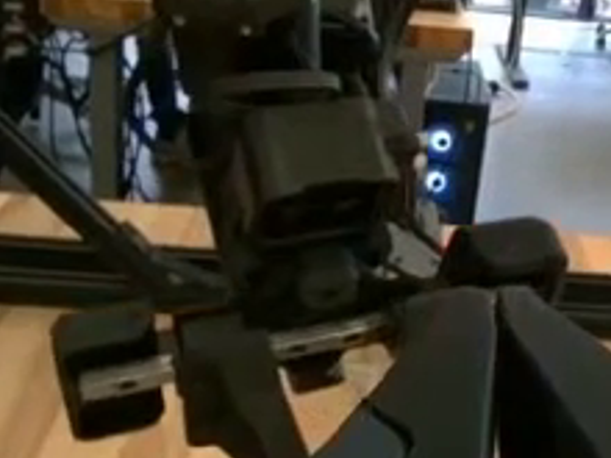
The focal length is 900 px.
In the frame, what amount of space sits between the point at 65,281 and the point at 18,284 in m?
0.03

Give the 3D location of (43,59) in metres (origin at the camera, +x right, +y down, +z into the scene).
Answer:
(-0.504, -0.333, 1.828)

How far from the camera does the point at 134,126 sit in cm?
180.5

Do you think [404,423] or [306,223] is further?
[306,223]

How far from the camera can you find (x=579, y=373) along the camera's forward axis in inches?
3.14

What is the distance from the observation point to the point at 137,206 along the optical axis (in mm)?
830

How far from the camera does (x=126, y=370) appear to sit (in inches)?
12.55

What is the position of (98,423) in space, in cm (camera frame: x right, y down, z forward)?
(-6.8, 6.5, 31.9)

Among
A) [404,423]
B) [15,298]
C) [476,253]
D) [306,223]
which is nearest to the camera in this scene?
[404,423]

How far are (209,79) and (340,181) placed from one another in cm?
6.1

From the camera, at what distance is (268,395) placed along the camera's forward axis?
0.29 m

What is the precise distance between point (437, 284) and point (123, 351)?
11.0cm

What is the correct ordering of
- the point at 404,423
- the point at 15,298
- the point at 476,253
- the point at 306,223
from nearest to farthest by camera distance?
the point at 404,423 < the point at 306,223 < the point at 476,253 < the point at 15,298

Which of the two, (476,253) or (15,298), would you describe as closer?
(476,253)

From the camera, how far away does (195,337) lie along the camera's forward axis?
301 millimetres

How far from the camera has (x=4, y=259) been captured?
721 mm

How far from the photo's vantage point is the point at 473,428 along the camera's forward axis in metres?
0.07

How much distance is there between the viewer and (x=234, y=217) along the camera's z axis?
30.5 centimetres

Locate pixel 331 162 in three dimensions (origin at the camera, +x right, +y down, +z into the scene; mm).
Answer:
(10, -22, 300)

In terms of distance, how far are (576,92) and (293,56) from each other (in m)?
3.61

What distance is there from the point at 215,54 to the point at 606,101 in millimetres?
3600

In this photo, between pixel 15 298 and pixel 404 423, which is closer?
pixel 404 423

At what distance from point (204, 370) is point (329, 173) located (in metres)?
0.07
